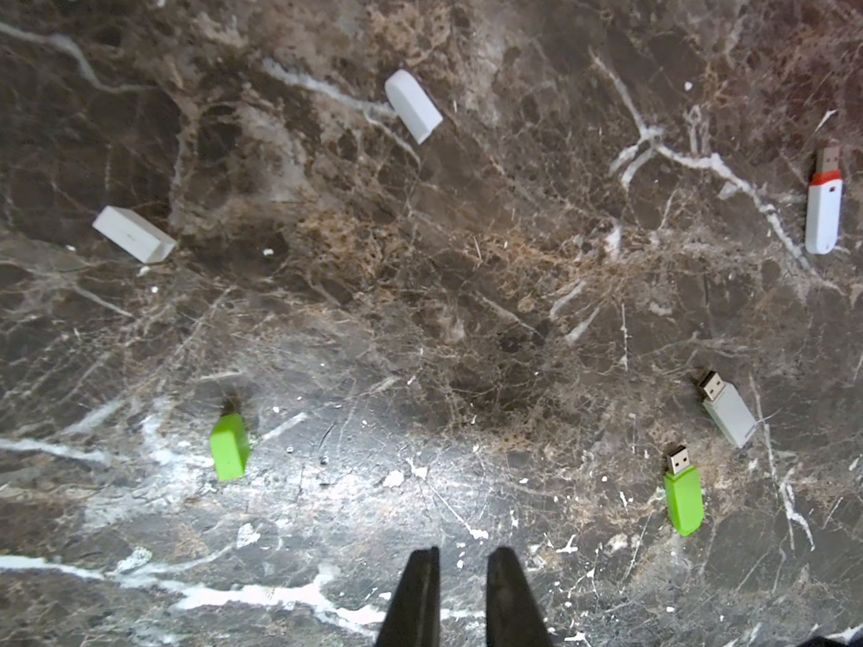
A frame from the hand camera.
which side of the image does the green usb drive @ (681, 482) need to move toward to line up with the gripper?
left
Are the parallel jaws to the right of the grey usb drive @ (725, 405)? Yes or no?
no
